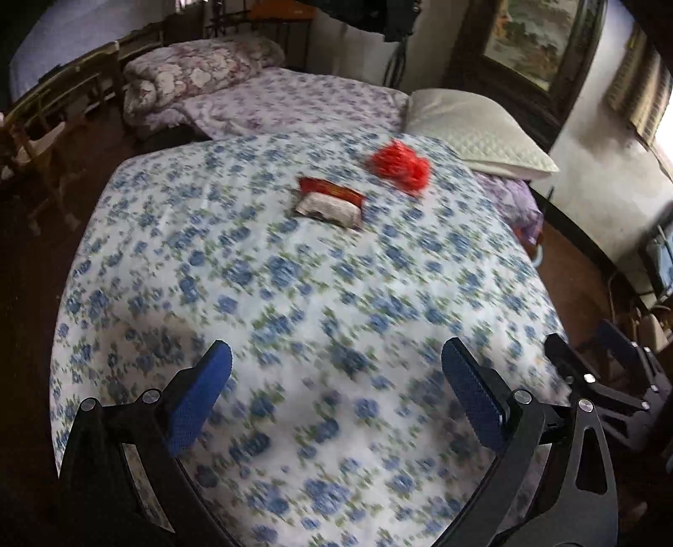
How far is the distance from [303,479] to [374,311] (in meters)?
0.121

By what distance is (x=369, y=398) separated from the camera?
14.4 cm

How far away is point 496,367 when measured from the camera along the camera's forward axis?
0.532 ft

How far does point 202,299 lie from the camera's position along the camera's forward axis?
16.5cm

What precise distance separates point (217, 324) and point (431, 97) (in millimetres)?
992

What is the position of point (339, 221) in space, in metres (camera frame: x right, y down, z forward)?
(0.002, -0.041, 0.219)

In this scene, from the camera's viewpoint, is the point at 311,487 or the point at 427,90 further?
the point at 427,90

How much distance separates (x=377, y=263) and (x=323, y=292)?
0.164 feet

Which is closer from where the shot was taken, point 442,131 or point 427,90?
point 442,131

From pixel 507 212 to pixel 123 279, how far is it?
601mm

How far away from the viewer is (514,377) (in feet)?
0.518

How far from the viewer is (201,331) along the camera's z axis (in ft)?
0.499

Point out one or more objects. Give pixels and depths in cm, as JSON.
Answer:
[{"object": "crumpled red plastic bag", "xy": [399, 165], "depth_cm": 25.0}, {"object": "blue-flowered bedspread", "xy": [294, 294], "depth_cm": 17.7}, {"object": "rolled floral quilt", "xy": [198, 79], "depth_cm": 75.3}]

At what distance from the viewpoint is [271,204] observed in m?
0.223

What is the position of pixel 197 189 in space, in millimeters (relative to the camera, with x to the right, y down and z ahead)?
(-140, -79, 224)

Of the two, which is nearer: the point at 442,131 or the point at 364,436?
the point at 364,436

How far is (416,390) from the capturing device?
149 mm

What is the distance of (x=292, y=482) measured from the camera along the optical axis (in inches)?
4.29
